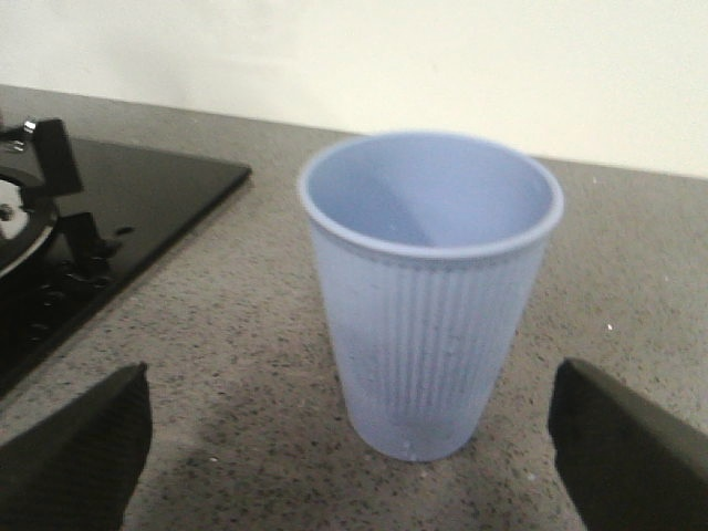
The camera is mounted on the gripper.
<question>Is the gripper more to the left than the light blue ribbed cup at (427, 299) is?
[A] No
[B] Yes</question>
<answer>B</answer>
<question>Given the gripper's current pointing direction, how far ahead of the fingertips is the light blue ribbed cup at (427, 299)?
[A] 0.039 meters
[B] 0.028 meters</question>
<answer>A</answer>
